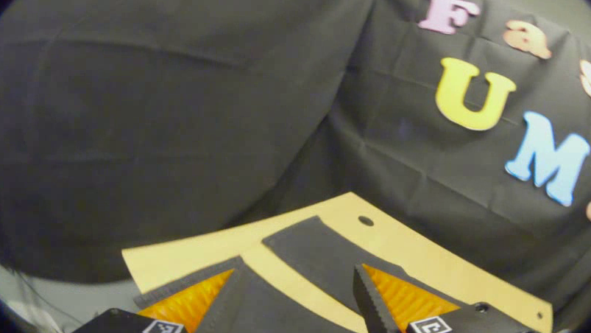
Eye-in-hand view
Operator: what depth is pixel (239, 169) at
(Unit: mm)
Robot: I'd say 1320 millimeters.
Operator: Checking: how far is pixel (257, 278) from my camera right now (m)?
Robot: Depth: 0.456 meters.
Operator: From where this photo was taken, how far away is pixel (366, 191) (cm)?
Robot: It's roughly 133.5 centimeters from the lens.
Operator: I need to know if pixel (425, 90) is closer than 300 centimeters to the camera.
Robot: yes
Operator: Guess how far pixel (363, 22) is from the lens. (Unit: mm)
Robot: Depth: 1353 millimeters.
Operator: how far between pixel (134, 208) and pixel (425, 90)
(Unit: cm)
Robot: Somewhere around 163.3 centimeters.
